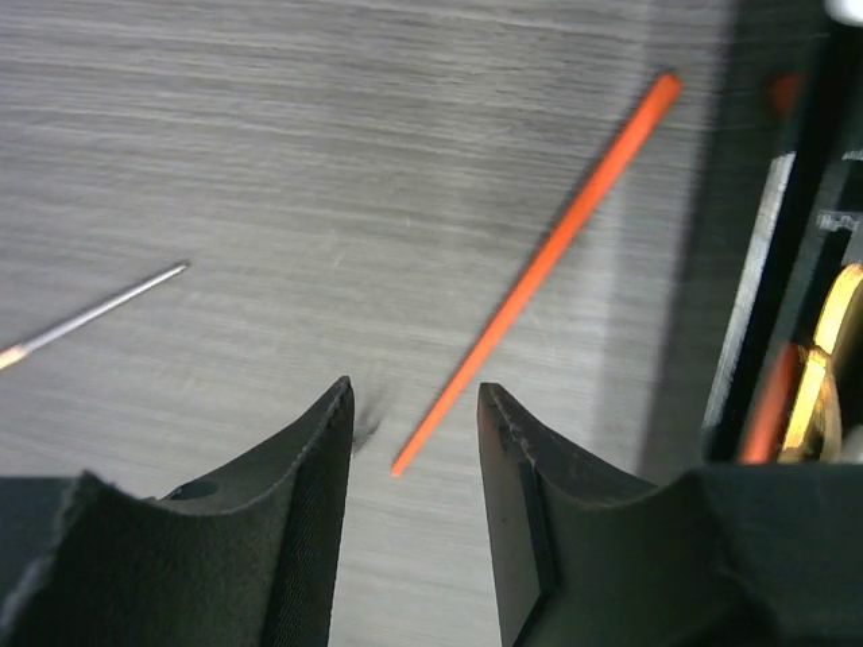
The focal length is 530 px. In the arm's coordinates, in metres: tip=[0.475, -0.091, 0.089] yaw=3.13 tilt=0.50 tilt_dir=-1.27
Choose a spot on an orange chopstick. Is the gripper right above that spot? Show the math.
Orange chopstick: pixel (664, 93)
Where the gripper would land: (448, 313)
Error right in the picture ≈ 0.066 m
Error up in the picture ≈ 0.079 m
Picture right, in the arm's axes = (cos(yaw), sin(yaw)) = (cos(3.13), sin(3.13)) = (-1.000, 0.012)
Picture up, in the arm's axes = (-sin(yaw), cos(yaw)) = (-0.012, -1.000)
Move = error right · picture right + error up · picture up = 0.066 · (-1.000, 0.012) + 0.079 · (-0.012, -1.000) = (-0.067, -0.078) m
Goal = tip + move = (0.475, -0.091) + (-0.067, -0.078) = (0.408, -0.169) m
Length of the move = √((-0.067)² + (-0.078)²) = 0.103 m
Lined up (within 0.02 m)? 0.103 ≥ 0.02, so no
